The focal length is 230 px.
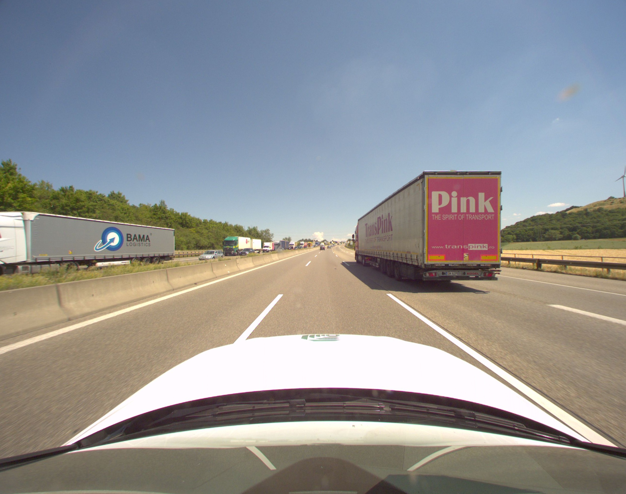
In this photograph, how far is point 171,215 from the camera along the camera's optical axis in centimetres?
7116

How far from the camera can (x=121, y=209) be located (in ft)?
164

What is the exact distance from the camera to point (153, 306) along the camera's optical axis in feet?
20.1

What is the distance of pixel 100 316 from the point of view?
209 inches

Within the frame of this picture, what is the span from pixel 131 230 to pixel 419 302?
25.6 metres

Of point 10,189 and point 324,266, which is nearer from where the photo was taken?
point 324,266

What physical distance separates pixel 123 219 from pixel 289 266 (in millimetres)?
48828

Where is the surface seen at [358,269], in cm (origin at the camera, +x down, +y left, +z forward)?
(160, -279, 1612)

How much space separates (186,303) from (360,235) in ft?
50.6

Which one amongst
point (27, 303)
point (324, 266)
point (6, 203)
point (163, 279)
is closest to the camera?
point (27, 303)

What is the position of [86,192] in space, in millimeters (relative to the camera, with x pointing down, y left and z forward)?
(-10578, 46199, 46887)

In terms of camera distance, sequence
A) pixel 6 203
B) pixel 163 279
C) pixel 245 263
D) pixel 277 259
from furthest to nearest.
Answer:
pixel 6 203, pixel 277 259, pixel 245 263, pixel 163 279

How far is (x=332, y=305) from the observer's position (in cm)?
618

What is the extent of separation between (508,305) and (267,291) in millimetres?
6956

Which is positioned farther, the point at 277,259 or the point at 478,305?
the point at 277,259

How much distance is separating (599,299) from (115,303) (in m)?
13.3

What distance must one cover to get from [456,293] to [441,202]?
2.99 m

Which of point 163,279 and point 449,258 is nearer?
point 449,258

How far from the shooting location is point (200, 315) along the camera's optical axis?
533cm

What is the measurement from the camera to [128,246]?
21.6 meters

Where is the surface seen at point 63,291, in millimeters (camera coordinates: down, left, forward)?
(1007, 5612, 5173)

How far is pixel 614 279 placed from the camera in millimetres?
10466

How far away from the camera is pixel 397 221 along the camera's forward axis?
10.3m
